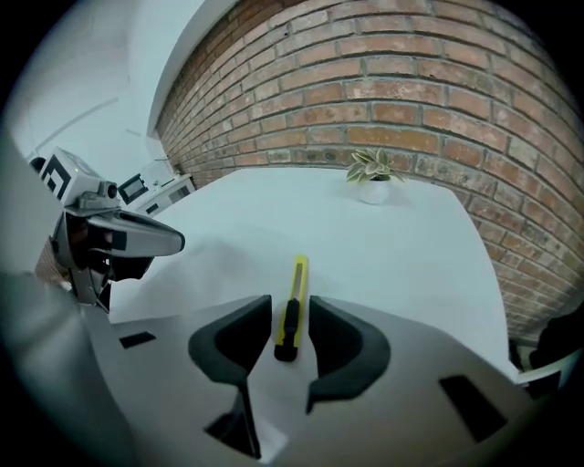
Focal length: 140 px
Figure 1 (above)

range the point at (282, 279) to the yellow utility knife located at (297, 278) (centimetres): 1.7
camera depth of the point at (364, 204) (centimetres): 21.3
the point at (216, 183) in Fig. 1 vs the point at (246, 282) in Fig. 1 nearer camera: point at (246, 282) in Fig. 1
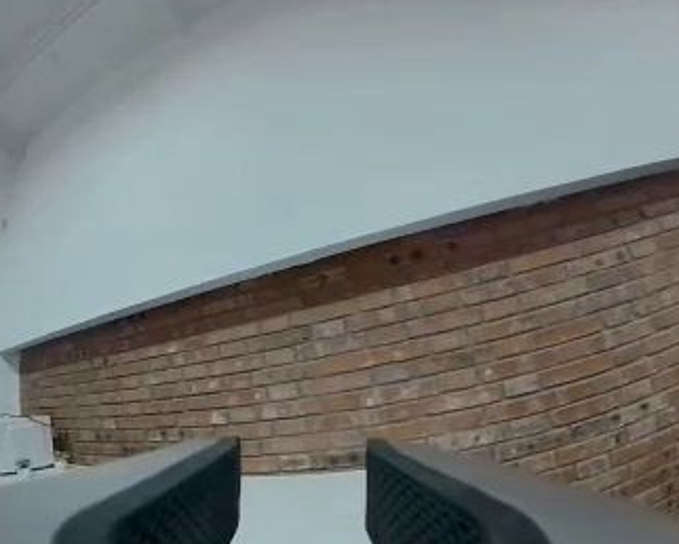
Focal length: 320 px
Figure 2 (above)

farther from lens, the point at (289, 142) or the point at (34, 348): point at (34, 348)
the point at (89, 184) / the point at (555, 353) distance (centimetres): 210.8
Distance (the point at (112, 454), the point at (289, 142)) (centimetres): 150.6
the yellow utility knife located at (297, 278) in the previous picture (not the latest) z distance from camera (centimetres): 12.9
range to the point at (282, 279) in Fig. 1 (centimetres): 13.4
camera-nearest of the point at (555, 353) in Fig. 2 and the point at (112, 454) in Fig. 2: point at (555, 353) in Fig. 2
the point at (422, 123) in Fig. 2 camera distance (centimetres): 97.4
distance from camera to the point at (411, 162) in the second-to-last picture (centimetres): 25.5
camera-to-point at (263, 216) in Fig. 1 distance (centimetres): 23.3
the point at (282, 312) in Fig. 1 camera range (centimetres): 11.4
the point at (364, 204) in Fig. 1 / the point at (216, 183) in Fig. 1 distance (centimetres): 51.5
